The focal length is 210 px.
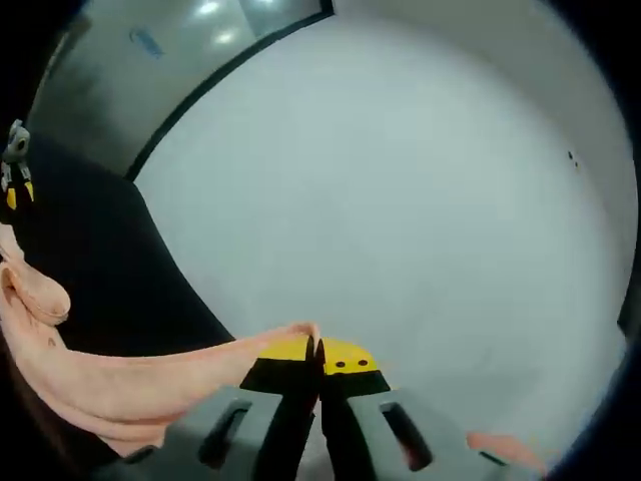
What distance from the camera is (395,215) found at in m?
0.53

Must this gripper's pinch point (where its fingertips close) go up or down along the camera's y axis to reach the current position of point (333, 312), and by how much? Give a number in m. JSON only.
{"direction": "down", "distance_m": 0.126}

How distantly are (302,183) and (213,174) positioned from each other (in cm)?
33.0

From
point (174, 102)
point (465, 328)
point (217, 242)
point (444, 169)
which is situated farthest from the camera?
point (174, 102)

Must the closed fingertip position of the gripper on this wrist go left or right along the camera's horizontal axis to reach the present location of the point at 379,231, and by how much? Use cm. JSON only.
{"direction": "right", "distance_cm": 13.8}

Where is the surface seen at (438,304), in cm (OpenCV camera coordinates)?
(30.4, 16.5, 46.9)

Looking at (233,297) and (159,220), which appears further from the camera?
(159,220)

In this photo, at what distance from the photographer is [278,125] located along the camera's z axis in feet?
2.07

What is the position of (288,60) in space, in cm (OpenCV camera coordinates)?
(-14.3, -81.8, 69.9)

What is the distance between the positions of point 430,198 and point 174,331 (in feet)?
2.37

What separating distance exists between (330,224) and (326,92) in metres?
0.50

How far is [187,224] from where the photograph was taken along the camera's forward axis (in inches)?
24.73

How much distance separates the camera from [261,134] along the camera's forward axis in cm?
63.5

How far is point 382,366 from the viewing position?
1.535ft

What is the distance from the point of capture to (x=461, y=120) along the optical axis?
0.54m

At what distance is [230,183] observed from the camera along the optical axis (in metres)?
0.62

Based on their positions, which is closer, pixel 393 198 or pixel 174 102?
pixel 393 198

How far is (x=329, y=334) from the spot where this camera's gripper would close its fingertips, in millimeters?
420

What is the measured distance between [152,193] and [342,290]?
86.5 cm

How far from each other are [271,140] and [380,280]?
53.4cm

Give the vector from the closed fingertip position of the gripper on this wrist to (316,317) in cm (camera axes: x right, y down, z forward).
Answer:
(-2.0, 14.1, 39.0)

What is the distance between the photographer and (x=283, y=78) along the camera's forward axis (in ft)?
2.22

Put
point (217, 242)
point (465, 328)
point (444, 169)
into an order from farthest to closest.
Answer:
1. point (217, 242)
2. point (444, 169)
3. point (465, 328)

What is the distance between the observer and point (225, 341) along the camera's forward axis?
19.31 inches

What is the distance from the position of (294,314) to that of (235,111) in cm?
76.7

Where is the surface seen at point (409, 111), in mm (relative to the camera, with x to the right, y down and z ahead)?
(297, -430, 569)

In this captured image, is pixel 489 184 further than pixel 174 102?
No
